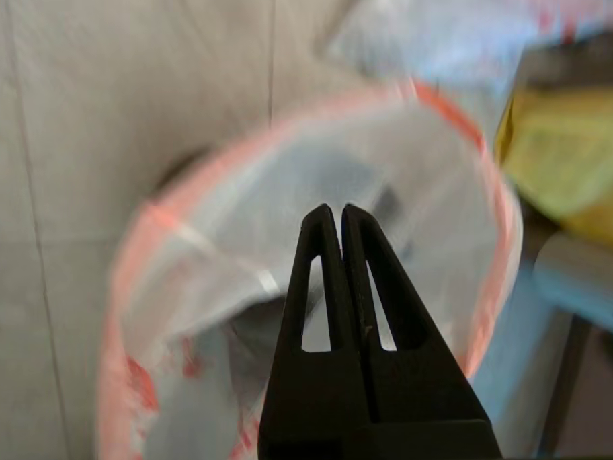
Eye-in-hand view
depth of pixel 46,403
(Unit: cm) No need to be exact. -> 60 cm
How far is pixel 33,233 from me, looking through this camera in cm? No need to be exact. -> 54 cm
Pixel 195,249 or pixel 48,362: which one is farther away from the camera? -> pixel 48,362
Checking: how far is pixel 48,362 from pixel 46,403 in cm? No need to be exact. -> 6 cm
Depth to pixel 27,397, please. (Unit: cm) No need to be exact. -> 59 cm
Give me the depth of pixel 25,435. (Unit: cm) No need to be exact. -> 60 cm
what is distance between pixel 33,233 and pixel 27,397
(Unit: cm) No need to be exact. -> 23 cm
